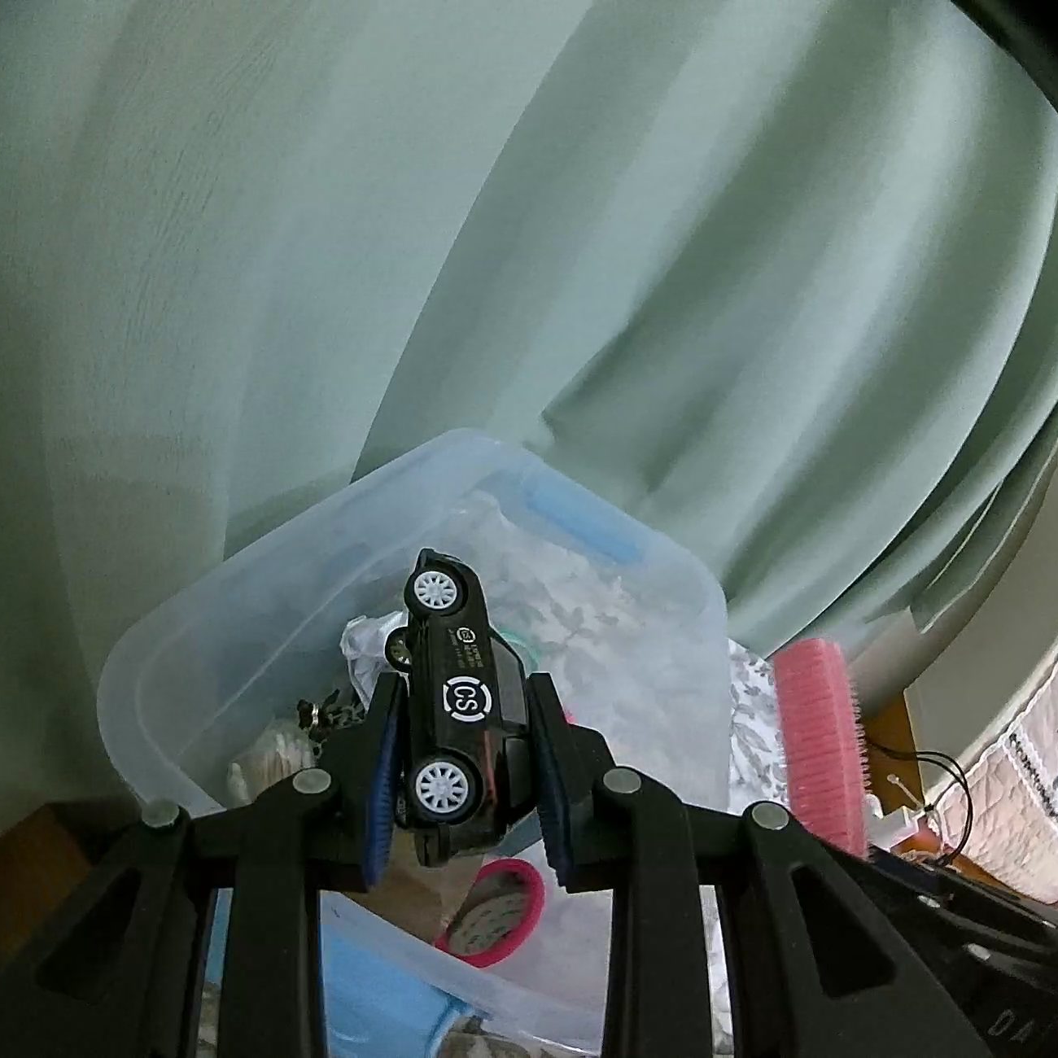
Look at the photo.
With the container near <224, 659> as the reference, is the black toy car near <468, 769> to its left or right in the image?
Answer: right
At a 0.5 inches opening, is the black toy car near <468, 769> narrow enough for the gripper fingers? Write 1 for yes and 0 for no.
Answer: 0
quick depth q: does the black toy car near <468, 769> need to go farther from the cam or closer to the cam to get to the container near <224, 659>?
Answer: farther
